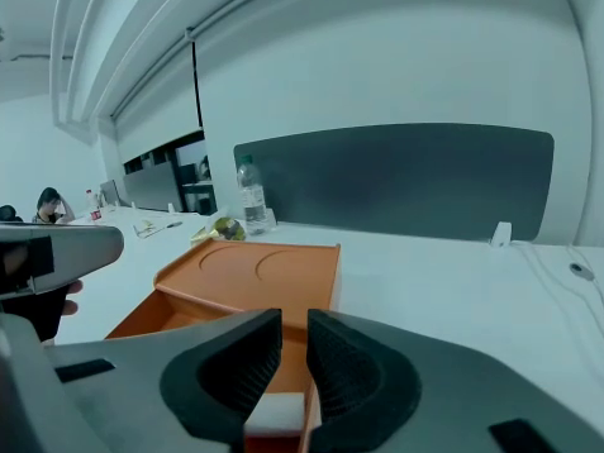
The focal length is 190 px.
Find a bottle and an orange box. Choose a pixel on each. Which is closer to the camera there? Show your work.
Bottle: pixel (251, 185), depth ≈ 49.3 cm
Orange box: pixel (217, 280), depth ≈ 24.4 cm
Depths: 24.4 < 49.3
Closer: orange box
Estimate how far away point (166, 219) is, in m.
0.81
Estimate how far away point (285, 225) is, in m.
0.58
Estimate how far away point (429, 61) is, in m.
0.42
